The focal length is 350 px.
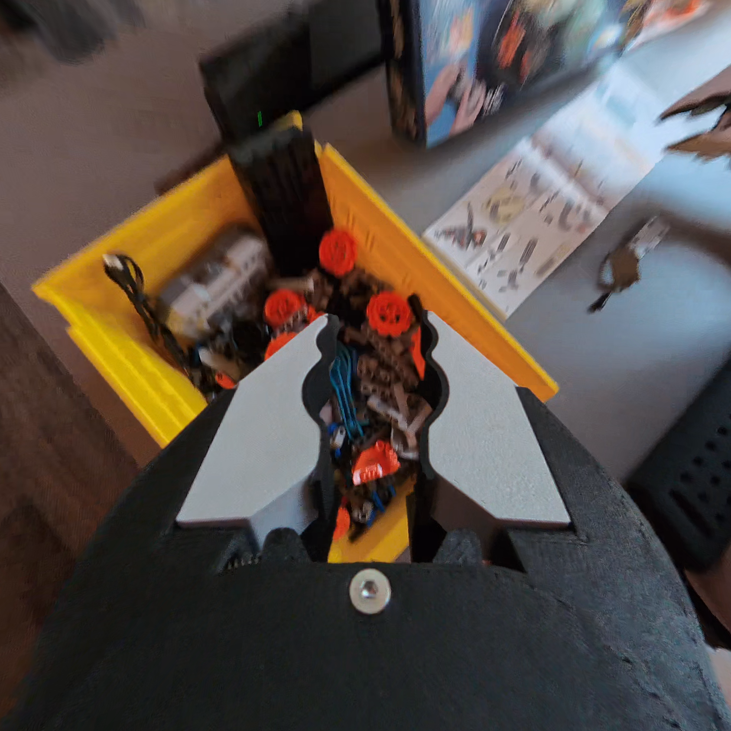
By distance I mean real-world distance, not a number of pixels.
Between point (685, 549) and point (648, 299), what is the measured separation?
247mm

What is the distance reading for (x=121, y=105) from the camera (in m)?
0.354

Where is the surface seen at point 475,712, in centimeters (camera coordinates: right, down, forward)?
(1.3, 3.9, 4.1)

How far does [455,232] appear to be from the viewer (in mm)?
362

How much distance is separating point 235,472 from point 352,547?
263 millimetres

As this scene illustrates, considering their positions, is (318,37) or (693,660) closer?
(693,660)

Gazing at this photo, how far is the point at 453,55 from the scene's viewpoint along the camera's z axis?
0.293 metres

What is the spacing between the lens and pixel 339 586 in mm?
53

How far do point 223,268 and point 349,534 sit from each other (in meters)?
0.245

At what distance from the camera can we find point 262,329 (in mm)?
287

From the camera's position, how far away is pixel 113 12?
1.159m

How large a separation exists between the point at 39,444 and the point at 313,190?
1.109 meters

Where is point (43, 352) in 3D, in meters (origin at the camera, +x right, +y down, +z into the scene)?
(-0.874, -0.041, 0.990)

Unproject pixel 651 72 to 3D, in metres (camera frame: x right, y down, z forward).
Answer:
(0.366, -0.376, 0.412)

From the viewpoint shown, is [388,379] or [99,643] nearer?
[99,643]

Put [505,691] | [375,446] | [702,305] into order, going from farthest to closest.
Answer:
[702,305]
[375,446]
[505,691]

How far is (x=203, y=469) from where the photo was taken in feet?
0.248

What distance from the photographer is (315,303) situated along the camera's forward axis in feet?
1.002

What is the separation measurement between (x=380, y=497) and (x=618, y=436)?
0.248 m

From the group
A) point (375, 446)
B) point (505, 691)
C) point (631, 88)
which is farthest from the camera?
point (631, 88)

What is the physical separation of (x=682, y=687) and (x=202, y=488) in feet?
0.260

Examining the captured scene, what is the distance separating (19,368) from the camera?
3.216ft

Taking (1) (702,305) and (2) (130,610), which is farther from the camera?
(1) (702,305)
